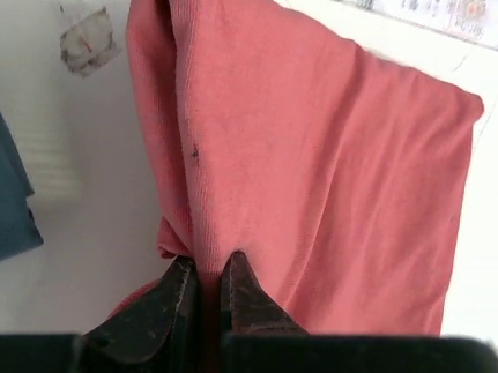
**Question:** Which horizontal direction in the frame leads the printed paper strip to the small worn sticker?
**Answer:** Left.

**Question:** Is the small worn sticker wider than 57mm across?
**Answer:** No.

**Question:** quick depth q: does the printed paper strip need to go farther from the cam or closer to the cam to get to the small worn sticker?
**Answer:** Closer.

